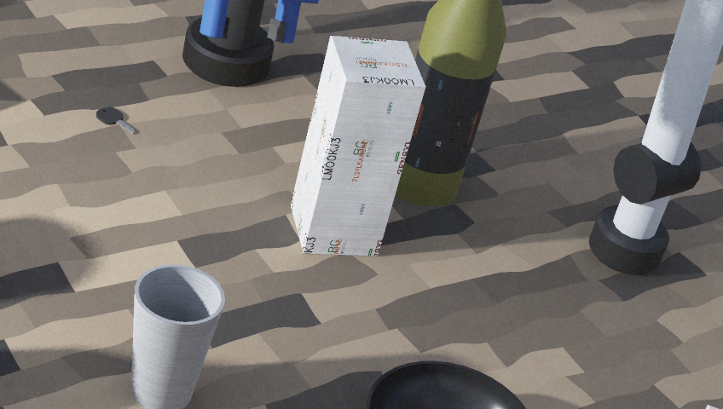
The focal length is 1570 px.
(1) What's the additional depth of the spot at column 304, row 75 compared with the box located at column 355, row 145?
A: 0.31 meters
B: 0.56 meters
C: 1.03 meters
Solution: A: 0.31 meters
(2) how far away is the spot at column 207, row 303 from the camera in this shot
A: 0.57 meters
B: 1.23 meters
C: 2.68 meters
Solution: B: 1.23 meters
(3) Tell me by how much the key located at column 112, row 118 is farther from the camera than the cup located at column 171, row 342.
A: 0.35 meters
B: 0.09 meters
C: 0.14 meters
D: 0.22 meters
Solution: A: 0.35 meters
